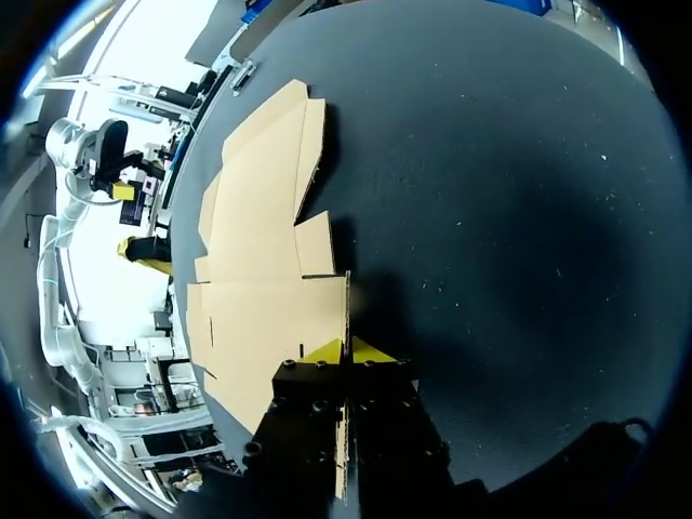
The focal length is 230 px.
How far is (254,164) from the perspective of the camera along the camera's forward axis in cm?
22.1

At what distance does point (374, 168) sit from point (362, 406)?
0.125 m

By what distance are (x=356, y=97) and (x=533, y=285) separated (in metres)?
0.174

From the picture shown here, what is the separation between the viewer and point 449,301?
0.099 metres

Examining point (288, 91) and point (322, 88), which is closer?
point (322, 88)

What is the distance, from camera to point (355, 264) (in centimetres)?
13.4

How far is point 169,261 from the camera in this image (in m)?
2.106

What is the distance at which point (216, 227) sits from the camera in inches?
10.50

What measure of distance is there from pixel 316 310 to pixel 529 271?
0.121 m

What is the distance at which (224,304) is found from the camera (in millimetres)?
224

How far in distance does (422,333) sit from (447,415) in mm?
49

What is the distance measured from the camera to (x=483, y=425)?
0.077 meters

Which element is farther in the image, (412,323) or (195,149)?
(195,149)

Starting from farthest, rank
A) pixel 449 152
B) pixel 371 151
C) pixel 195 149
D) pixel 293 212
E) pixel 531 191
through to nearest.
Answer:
pixel 195 149 → pixel 293 212 → pixel 371 151 → pixel 449 152 → pixel 531 191

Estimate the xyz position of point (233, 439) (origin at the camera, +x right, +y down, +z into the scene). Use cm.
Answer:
(-17.9, 27.8, 23.6)

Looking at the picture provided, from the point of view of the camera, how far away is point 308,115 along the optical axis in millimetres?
172

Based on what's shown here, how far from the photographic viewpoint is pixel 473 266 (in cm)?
9.4

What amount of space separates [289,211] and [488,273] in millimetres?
142

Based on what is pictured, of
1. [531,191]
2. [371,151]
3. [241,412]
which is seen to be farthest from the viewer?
[241,412]

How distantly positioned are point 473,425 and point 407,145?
0.160 metres

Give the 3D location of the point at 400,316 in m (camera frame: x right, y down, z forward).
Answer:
(0.027, 0.029, 0.113)

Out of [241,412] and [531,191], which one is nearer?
[531,191]

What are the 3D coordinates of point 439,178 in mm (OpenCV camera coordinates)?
(47, -42, 107)
